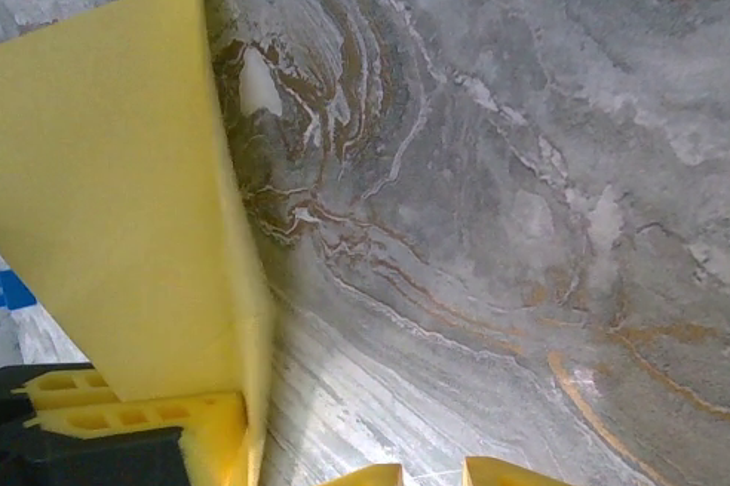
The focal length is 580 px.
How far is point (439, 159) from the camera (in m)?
0.113
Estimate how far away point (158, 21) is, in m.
0.160
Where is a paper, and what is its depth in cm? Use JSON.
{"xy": [94, 175], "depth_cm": 16.2}
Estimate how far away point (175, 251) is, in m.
0.172
